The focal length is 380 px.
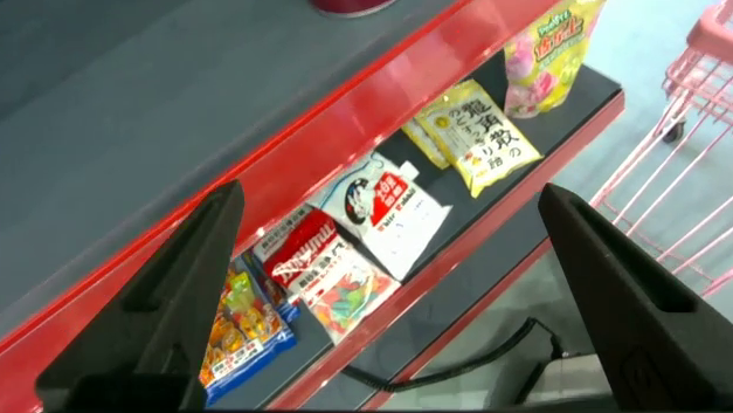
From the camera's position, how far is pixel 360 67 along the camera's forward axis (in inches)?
8.09

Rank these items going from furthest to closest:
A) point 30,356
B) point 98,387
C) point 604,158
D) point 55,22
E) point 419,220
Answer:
point 604,158 > point 419,220 > point 55,22 > point 30,356 > point 98,387

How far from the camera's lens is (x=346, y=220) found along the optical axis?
1.899 feet

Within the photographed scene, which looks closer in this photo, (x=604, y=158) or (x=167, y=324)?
(x=167, y=324)

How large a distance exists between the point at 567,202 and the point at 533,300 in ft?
3.202

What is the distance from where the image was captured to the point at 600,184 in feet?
3.502

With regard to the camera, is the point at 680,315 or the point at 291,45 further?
the point at 291,45

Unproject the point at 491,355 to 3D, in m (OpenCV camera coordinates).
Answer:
(0.310, 0.367, 0.935)

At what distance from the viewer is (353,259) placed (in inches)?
22.25

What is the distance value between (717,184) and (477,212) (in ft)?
2.865

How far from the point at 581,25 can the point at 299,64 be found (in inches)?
20.67

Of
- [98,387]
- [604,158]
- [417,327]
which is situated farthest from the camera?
[604,158]

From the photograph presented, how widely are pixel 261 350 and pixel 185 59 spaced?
41.8 cm

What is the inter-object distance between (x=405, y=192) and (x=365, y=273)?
137 millimetres

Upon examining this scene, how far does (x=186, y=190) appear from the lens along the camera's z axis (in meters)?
0.191

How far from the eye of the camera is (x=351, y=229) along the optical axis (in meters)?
0.585

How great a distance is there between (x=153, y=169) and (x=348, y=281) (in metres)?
0.393

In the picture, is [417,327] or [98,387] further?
[417,327]

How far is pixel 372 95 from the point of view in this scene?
212mm

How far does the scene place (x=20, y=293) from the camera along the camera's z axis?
18.0cm

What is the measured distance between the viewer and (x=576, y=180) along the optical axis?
1.083 m

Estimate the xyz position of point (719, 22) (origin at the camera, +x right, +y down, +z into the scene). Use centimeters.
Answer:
(38.7, -20.1, 41.9)

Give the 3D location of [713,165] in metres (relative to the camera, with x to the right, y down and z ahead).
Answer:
(0.947, -0.112, 1.032)
